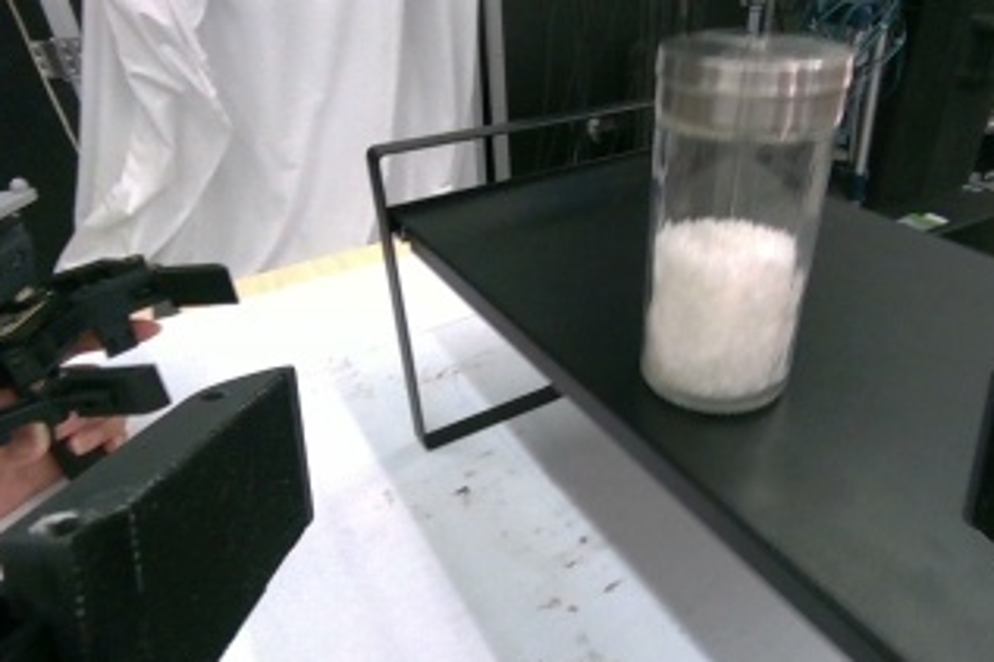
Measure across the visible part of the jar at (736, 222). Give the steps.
Physical size ≈ 4.3 cm
Endpoints: (655, 218), (817, 227)
Size in the image = √((817 − 655)² + (227 − 218)²) = 162 px
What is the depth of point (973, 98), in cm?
213.2
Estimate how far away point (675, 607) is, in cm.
32.2
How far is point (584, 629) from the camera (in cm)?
31.3
